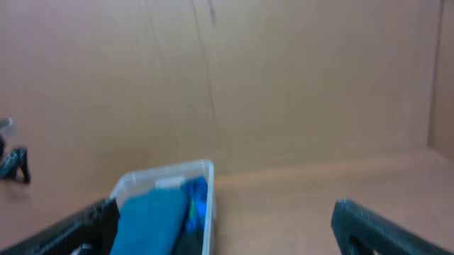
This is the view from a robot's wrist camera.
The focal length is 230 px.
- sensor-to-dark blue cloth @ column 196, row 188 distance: 63.8 cm
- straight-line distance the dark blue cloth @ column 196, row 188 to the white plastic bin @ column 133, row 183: 19.5 cm
